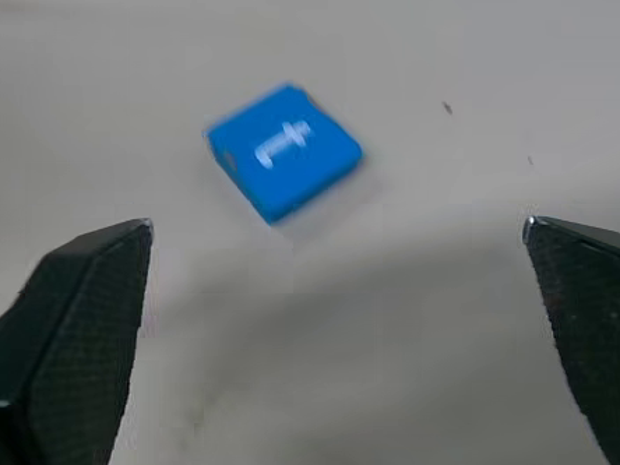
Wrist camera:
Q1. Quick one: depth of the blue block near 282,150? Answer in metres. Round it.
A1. 0.14 m

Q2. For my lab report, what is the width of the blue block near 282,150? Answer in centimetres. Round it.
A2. 3 cm

